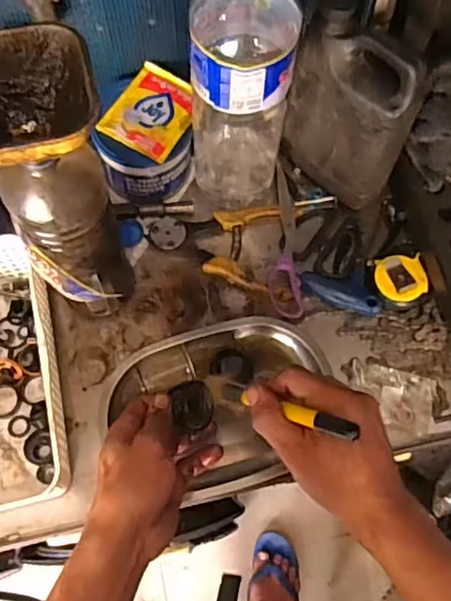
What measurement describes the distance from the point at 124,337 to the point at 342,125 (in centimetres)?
30.9

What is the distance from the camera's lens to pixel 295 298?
60.9cm

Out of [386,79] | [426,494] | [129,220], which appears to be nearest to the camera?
[386,79]

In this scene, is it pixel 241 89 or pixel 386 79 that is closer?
pixel 241 89

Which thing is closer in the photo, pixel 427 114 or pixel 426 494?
pixel 427 114

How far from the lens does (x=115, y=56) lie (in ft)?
1.890

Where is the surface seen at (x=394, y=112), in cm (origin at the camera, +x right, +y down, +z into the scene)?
(15.4, -17.1, 52.1)

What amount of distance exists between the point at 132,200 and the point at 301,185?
197 millimetres

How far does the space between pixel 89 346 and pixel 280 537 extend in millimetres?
870

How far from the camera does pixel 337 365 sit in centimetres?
61.2

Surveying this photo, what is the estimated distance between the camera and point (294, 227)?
2.082 ft

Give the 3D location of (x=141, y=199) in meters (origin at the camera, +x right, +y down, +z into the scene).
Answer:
(-0.095, -0.115, 0.654)

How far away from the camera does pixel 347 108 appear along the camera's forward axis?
21.57 inches

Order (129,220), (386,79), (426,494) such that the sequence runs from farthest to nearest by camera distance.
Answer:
(426,494) > (129,220) > (386,79)

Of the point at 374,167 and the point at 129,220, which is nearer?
the point at 374,167

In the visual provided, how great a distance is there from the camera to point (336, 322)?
619mm

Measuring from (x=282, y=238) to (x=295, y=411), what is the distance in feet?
0.843

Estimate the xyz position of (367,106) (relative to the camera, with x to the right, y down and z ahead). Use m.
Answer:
(0.130, -0.177, 0.525)

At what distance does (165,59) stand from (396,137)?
9.75 inches

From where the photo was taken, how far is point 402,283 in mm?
600

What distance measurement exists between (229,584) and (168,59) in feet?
1.972

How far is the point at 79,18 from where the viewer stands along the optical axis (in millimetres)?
527

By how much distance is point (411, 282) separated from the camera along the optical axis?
599 millimetres
